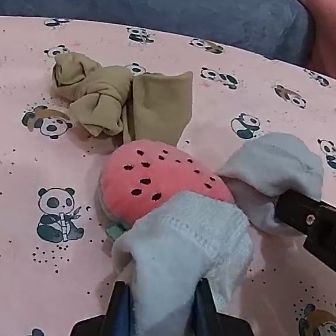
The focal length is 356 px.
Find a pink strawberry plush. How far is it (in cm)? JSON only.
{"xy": [159, 181], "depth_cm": 17.3}
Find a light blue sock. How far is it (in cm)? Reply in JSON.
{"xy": [188, 251], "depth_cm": 11.7}
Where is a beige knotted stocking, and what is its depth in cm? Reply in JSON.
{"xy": [117, 100], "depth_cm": 20.7}
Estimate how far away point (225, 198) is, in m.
0.189
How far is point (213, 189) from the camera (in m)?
0.184
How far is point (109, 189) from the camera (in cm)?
17.0
